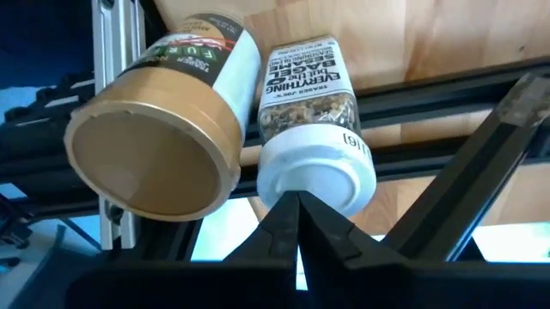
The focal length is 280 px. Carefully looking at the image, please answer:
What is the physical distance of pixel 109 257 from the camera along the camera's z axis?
12.7 centimetres

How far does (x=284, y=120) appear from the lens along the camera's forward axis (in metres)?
0.113

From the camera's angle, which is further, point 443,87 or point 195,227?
point 443,87

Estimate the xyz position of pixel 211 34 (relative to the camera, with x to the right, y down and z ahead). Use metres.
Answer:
(-0.030, -0.057, 0.131)

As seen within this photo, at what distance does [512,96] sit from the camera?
0.478ft

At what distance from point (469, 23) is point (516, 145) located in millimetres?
79

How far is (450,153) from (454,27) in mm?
85

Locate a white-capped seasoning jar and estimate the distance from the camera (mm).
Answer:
(314, 129), 103 mm

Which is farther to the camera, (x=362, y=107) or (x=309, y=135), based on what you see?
(x=362, y=107)

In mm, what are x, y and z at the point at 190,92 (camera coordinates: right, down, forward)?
(-31, -23, 101)

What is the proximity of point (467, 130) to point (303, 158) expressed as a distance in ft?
0.543

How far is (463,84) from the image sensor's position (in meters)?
0.169

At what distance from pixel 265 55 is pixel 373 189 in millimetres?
115

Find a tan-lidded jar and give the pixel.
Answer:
(163, 136)

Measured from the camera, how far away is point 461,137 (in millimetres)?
204

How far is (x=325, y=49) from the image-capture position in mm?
149

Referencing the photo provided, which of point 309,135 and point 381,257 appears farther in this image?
point 309,135

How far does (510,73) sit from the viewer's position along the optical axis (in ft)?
0.534

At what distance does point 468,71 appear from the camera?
17.5 centimetres
